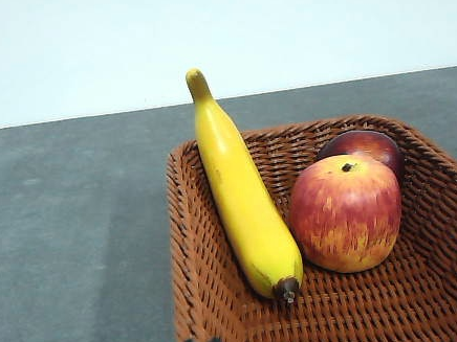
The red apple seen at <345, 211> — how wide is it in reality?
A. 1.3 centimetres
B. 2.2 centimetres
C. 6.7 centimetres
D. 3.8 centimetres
C. 6.7 centimetres
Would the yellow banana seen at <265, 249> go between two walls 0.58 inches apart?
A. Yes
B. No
B. No
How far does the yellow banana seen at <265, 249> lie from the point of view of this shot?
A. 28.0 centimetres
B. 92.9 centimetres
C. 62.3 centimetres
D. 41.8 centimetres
A. 28.0 centimetres
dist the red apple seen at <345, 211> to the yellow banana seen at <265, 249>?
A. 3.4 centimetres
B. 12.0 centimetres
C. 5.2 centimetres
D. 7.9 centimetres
C. 5.2 centimetres
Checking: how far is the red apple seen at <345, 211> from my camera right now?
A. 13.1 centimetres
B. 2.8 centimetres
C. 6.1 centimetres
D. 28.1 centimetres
D. 28.1 centimetres
